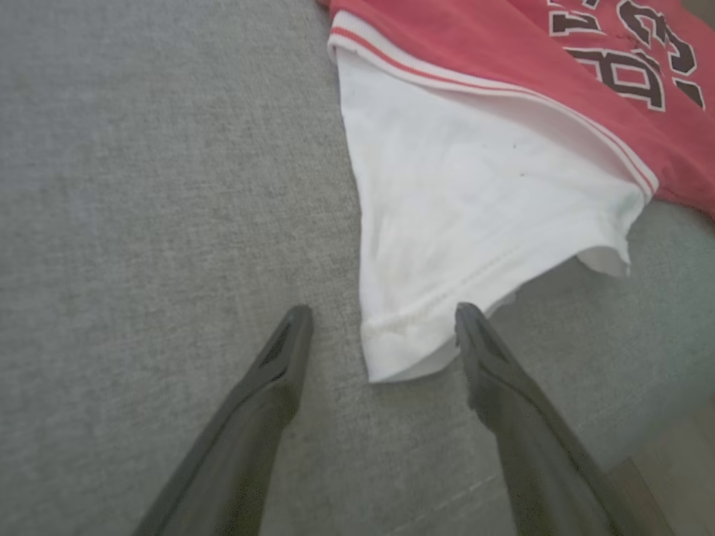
Judge whether the spot at pixel (287, 125) lies more than 28 cm away from the camera.
Answer: no
What's the camera depth reading for the spot at pixel (442, 476)? I need it in cm.
Answer: ~10.6 cm
Find the distance between the spot at pixel (36, 190) and the camera. I need it in cm.
Answer: ~9.5 cm
Am I right that the spot at pixel (62, 110) is closer to the camera than the spot at pixel (546, 315), or not?
Answer: yes
How much is the distance from the spot at pixel (546, 315) to the spot at pixel (287, 125)? I need it in cm.
Answer: ~11.7 cm
